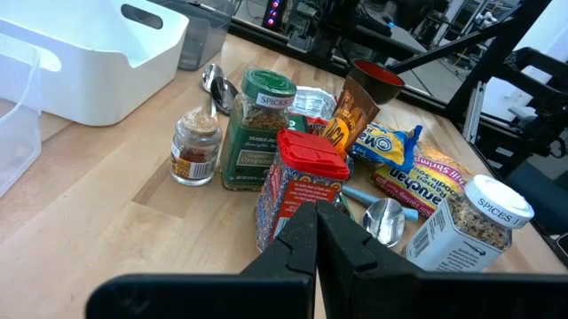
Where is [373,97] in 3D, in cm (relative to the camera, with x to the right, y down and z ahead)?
(16.6, -12.6, 55.1)

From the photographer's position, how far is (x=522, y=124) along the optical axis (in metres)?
0.732

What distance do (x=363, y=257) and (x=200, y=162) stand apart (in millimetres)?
204

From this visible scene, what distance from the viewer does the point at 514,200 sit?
20.5cm

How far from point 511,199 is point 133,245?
27.1cm

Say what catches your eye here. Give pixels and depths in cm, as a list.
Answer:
- green-lidded spice jar [257, 128]: 22.9 cm
- red canister [297, 181]: 18.3 cm
- small jar [196, 145]: 23.4 cm

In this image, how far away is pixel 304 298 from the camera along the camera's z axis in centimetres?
3.6

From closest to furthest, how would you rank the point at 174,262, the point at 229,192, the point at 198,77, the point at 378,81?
the point at 174,262
the point at 229,192
the point at 198,77
the point at 378,81

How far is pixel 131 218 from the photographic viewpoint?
0.703 feet

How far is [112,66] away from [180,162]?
0.102 metres

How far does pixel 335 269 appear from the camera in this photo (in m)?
0.073

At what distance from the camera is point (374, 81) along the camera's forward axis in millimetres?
527

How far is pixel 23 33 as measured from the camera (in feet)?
0.715

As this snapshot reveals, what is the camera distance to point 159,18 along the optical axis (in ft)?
1.258

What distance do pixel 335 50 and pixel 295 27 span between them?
0.118 meters

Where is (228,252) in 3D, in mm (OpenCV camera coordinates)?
(-44, 69, 219)

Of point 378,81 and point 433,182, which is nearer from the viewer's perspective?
point 433,182
